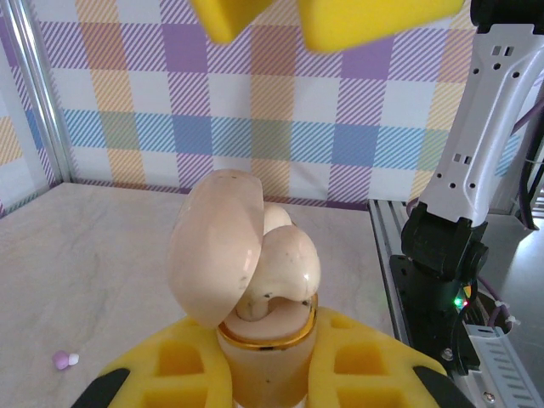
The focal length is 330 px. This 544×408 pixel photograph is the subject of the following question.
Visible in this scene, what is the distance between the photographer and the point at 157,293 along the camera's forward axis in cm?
46.9

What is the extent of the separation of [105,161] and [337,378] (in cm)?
85.6

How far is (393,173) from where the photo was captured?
0.707 m

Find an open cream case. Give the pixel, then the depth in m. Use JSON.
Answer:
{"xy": [265, 361], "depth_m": 0.076}

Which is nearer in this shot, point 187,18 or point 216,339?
point 216,339

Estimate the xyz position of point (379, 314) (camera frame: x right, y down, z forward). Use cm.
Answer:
(14.9, 14.6, 44.1)

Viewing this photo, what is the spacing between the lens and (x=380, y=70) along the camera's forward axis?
62.2 centimetres

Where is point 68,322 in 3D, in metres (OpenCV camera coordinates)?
(-0.252, 0.149, 0.419)

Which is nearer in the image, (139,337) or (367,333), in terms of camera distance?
(367,333)

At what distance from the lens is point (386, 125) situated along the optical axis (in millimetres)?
665

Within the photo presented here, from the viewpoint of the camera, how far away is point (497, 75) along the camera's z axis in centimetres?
31.3

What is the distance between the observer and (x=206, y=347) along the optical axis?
0.262 feet

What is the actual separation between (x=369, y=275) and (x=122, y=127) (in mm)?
618

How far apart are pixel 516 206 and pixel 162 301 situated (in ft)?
2.270

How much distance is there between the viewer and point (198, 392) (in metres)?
0.067

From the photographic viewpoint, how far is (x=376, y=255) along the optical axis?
0.558 meters

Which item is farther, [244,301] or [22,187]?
[22,187]

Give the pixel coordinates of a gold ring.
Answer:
[269, 344]

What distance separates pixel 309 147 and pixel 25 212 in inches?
23.31
